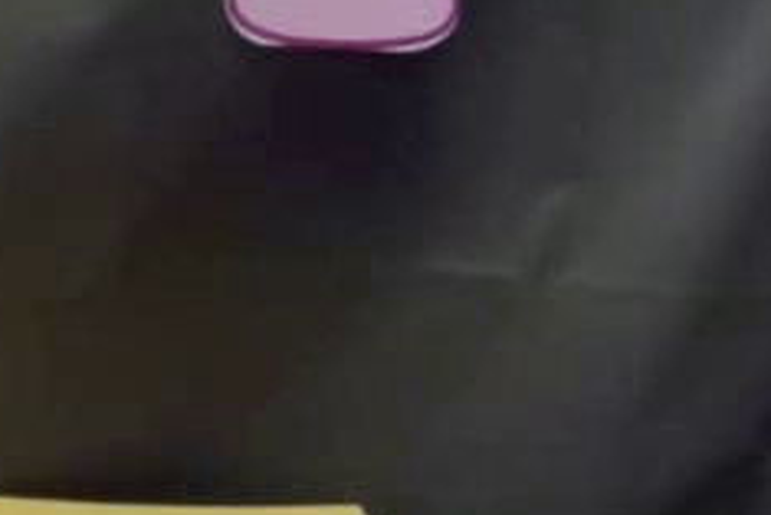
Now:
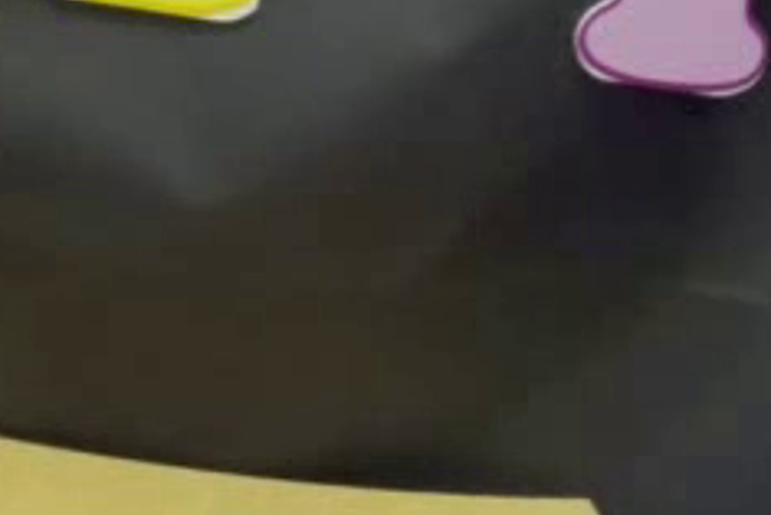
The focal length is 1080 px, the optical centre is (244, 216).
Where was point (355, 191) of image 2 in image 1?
[45, 186]
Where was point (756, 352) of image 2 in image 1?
[522, 326]
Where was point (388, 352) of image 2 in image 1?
[111, 353]
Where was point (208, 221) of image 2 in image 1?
out of view
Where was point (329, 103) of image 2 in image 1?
out of view
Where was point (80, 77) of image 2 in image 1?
out of view
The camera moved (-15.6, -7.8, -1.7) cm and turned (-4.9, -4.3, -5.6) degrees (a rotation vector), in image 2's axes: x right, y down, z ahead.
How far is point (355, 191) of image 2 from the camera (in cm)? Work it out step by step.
Same point in image 1: (45, 186)
Lens distortion: small
With the camera's turn undone = (45, 186) rotated by (4.9, 4.3, 5.6) degrees = (135, 79)
Parallax in x = 135 - 355 = -220 px
Pixels from centre = 135 - 244 = -109 px
Depth = (focal length × move right - pixels from centre × move ahead) / parallax = (1080 × (-15.6) - (-109) × (-1.7)) / (-220) = (-16848 - 185.3) / (-220) = -17033.3 / (-220) = 77.4 cm
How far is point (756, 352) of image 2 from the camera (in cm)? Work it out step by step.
Same point in image 1: (522, 326)
Lens distortion: too large to triangulate
Estimated depth ≈ 81.9 cm
